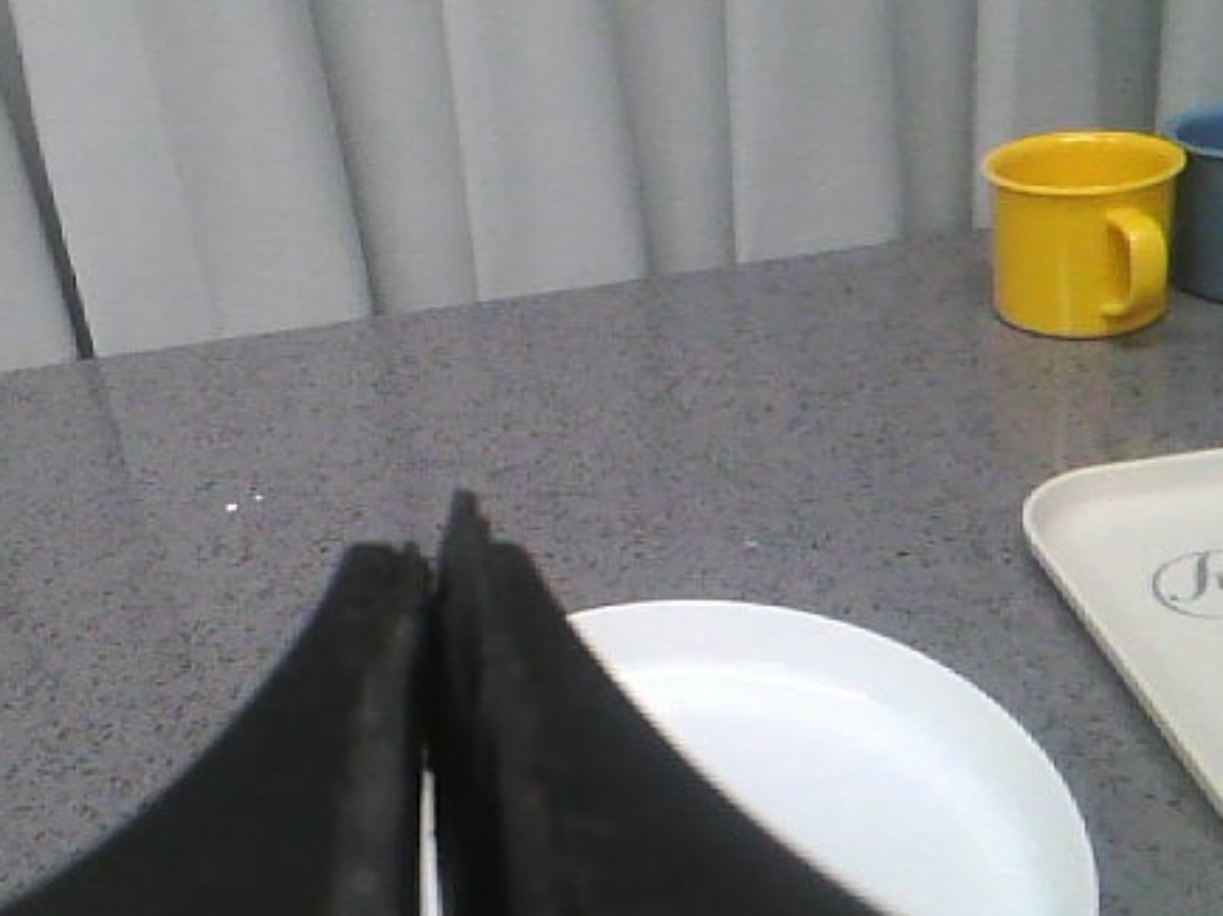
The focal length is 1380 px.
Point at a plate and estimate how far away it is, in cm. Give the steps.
Location: (860, 748)
Edge pixels: (637, 604), (1096, 910)
Size in pixels = √((1096 - 637)² + (910 - 604)²) = 552 px
Physical size ≈ 15.2 cm
Distance = focal length · physical size / size in pixels = 1380 · 15.2 / 552 = 38.0 cm
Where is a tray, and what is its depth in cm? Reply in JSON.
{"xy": [1199, 559], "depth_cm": 42.9}
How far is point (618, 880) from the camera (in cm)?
6.9
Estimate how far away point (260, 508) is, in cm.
56.0
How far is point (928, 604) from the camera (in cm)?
43.5
